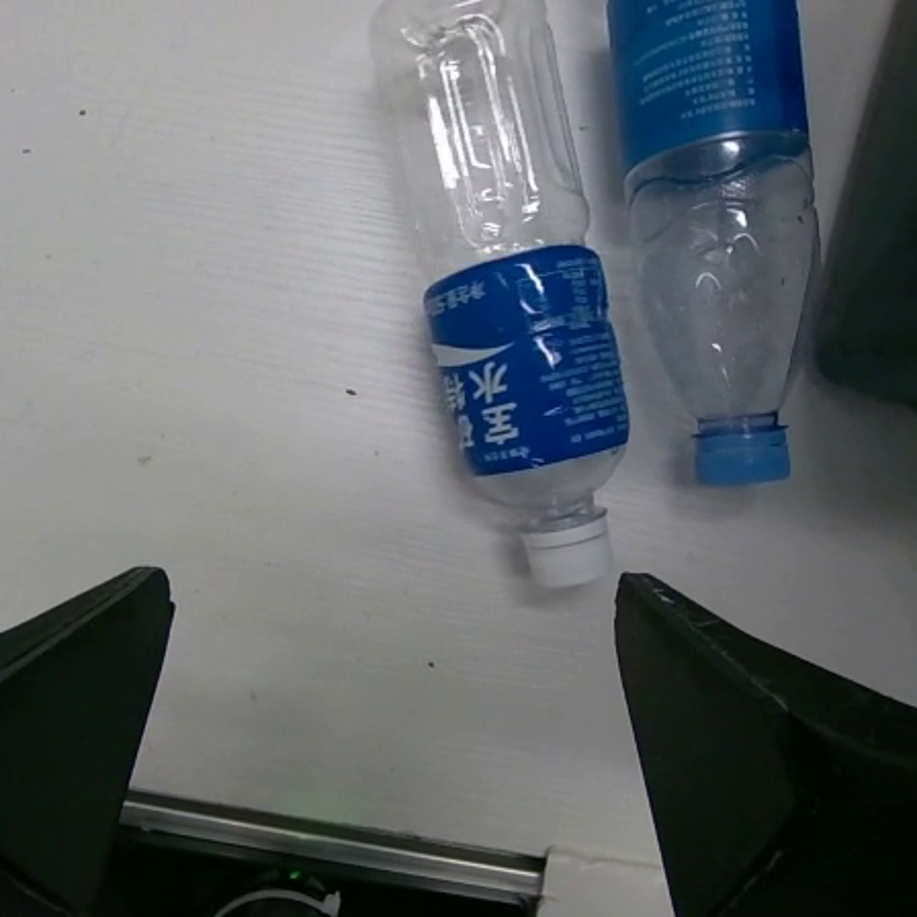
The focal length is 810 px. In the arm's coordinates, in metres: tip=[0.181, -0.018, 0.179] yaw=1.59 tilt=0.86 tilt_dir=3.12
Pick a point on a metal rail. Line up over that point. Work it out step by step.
Metal rail: pixel (330, 850)
Where the gripper would land: (386, 528)
Error right in the picture ≈ -0.023 m
Error up in the picture ≈ -0.134 m
Picture right, in the arm's axes = (cos(yaw), sin(yaw)) = (cos(1.59), sin(1.59)) = (-0.019, 1.000)
Picture up, in the arm's axes = (-sin(yaw), cos(yaw)) = (-1.000, -0.019)
Move = error right * picture right + error up * picture up = -0.023 * (-0.019, 1.000) + (-0.134) * (-1.000, -0.019) = (0.134, -0.020) m
Target = tip + move = (0.181, -0.018) + (0.134, -0.020) = (0.315, -0.038) m
Distance to move = sqrt(0.134^2 + (-0.020)^2) = 0.135 m
Lined up already (within 0.02 m)? 0.135 >= 0.02, so no
